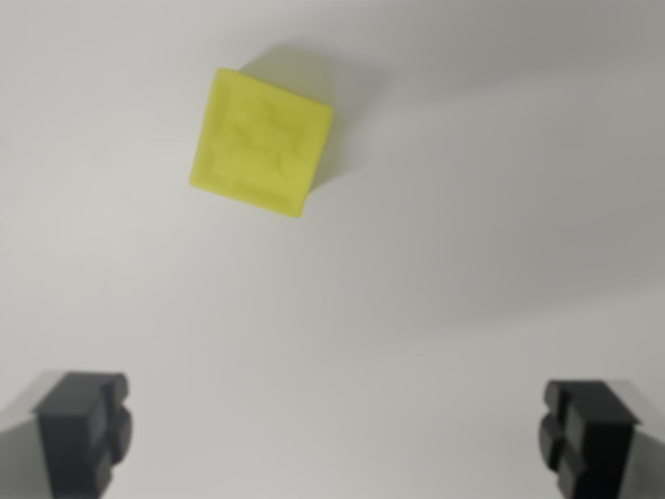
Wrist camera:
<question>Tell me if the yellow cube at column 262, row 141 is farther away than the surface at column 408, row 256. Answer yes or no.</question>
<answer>No</answer>
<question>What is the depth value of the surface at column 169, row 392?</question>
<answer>Roughly 33.3 cm from the viewpoint.</answer>
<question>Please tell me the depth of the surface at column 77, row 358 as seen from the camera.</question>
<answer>That's 32.4 cm.</answer>
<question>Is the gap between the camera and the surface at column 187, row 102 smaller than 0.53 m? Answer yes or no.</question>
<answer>Yes</answer>
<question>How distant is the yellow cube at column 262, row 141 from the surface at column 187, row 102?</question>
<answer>Straight line: 6.8 cm.</answer>
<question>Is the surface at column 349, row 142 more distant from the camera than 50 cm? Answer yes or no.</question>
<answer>No</answer>
